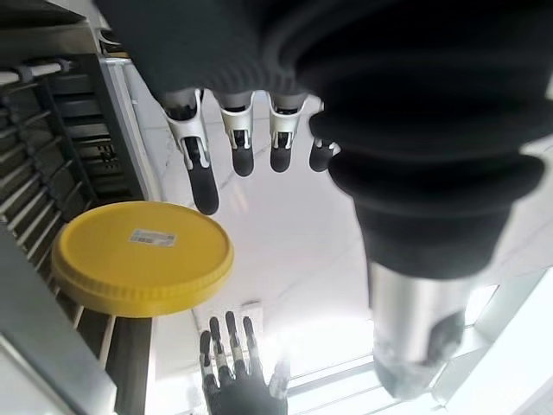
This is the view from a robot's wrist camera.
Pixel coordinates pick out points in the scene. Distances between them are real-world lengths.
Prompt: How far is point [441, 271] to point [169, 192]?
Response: 65.0 centimeters

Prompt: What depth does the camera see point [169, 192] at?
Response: 63.5 centimeters

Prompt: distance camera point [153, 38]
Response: 6.2 centimeters

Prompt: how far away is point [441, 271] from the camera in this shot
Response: 6.3 centimeters

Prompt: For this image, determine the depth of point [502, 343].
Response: 148.0 centimeters

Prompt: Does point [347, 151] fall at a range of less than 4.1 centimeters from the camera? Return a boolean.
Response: false

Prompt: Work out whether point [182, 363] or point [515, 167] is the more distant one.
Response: point [182, 363]

